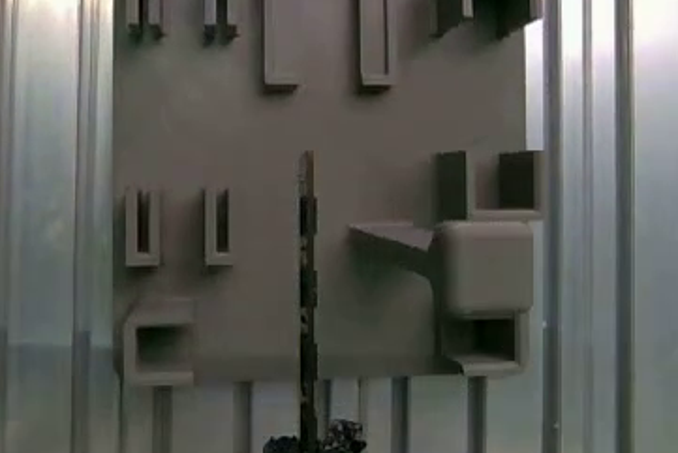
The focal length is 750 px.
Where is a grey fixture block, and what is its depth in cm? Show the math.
Position in the image: (303, 46)
Opposite edges: (113, 161), (541, 161)
Size in the image = 541 - 113 = 428 px
Real size ≈ 20.0 cm
Depth = focal length · real size / size in the image = 750 · 20.0 / 428 = 35.0 cm
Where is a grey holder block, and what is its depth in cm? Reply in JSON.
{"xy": [160, 328], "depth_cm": 34.5}
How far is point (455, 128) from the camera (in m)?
0.373
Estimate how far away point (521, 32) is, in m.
0.378
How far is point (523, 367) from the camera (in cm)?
33.5
